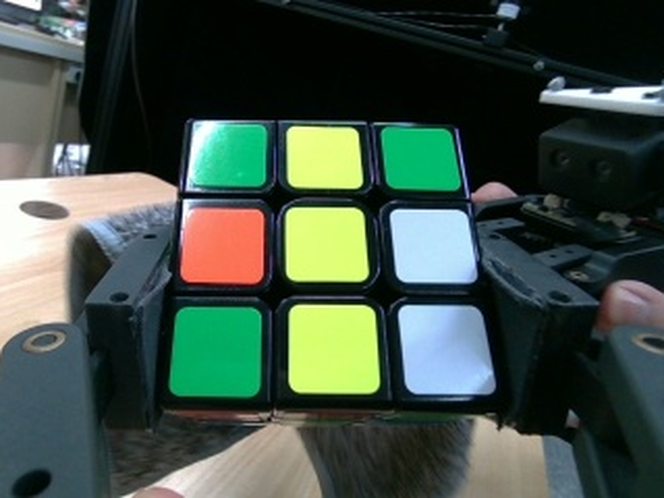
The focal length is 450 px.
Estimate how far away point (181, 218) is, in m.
0.095
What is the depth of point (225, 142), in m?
0.106
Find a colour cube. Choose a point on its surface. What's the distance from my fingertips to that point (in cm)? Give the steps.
Where the fingertips would meet: pixel (307, 278), depth ≈ 11.4 cm
Colour cube: pixel (328, 322), depth ≈ 8.6 cm
Forward = object depth − fingertip depth = 8.6 − 11.4 = -2.8 cm
Right of the fingertips ≈ 0.2 cm
Down from the fingertips ≈ 0.7 cm
Total distance = √(forward² + right² + down²) = √((-2.8)² + 0.2² + 0.7²) = 2.9 cm
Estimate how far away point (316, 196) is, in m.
0.097
